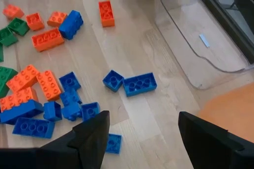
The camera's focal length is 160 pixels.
How far are the gripper fingertips from the blue blocks seen at column 132, row 83?
It's 8.6 in.

